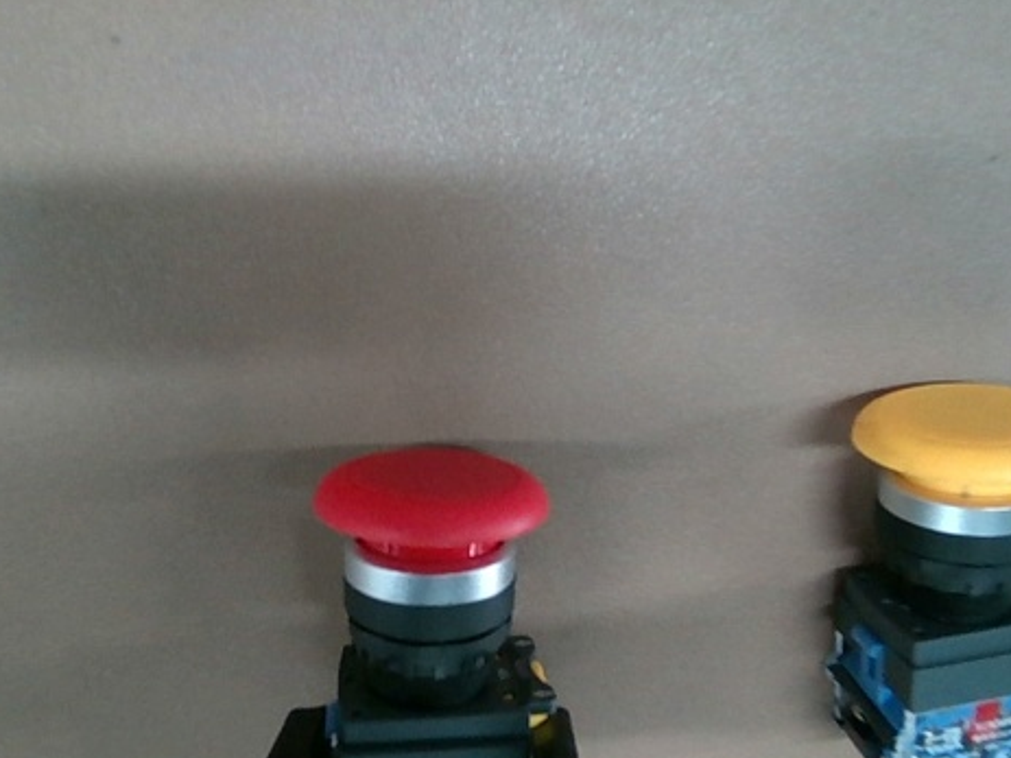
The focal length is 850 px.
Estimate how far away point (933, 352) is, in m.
0.165
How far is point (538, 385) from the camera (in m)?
0.160
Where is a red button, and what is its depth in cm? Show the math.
Location: (431, 507)
Edges: (315, 508), (546, 508)
Size in the image = 546 − 315 = 231 px
Real size ≈ 3.8 cm
Distance from the camera = focal length × real size / size in the image = 850 × 3.8 / 231 = 14.0 cm
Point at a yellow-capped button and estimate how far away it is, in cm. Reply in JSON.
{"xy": [970, 442], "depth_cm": 14.4}
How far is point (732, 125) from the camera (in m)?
0.149
